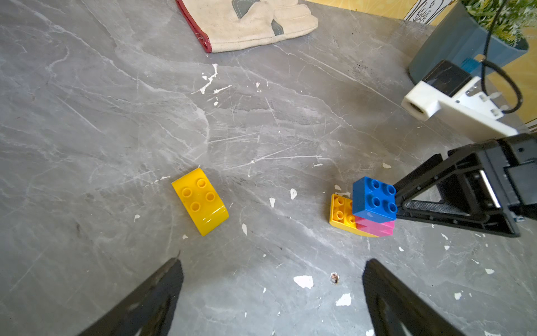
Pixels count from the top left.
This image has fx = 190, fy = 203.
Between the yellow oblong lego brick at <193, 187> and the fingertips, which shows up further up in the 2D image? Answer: The yellow oblong lego brick at <193, 187> is further up in the 2D image.
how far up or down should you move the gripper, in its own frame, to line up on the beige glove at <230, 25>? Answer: 0.139 metres up relative to the gripper axis.
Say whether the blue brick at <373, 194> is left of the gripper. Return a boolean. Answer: false
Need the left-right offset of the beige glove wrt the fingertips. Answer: Around 0.068 metres to the left.
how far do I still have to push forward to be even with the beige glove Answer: 0.322 metres or so.
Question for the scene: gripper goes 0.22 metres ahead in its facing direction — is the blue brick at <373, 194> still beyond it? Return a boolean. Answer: false
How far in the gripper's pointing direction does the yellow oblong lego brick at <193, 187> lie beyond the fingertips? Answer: About 0.099 metres, forward only.
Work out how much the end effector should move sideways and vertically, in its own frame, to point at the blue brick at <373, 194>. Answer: Shift 0.104 metres to the right and 0.024 metres down.
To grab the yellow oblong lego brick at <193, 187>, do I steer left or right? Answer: Left, no doubt.
